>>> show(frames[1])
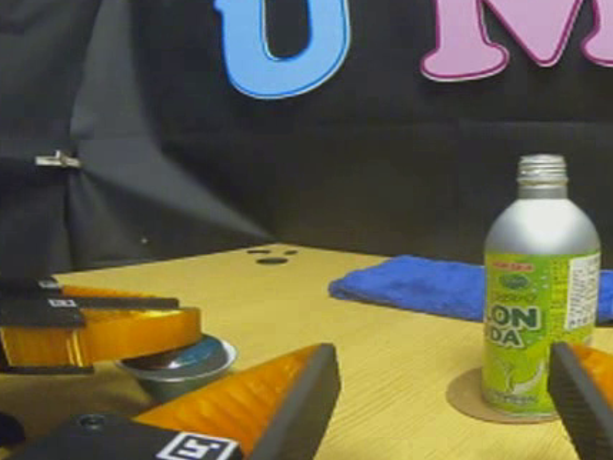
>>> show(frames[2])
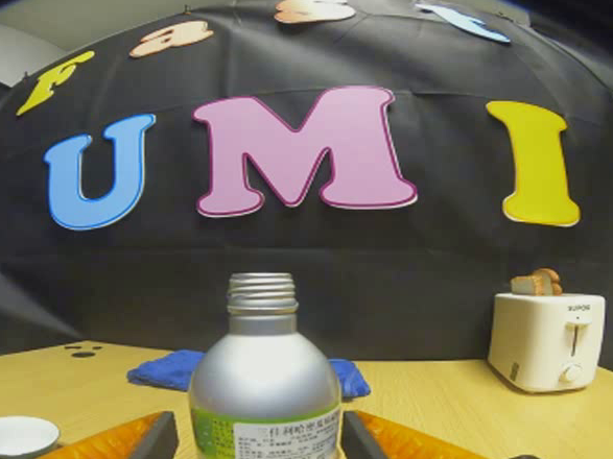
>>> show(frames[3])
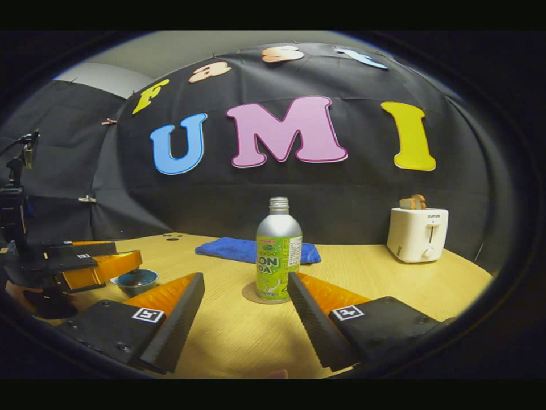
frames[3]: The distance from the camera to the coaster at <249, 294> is 10.3 inches.
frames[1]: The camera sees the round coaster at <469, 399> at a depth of 10.6 inches.
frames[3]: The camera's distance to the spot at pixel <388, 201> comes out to 18.3 inches.
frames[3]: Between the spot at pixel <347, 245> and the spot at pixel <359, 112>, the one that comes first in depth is the spot at pixel <359, 112>.
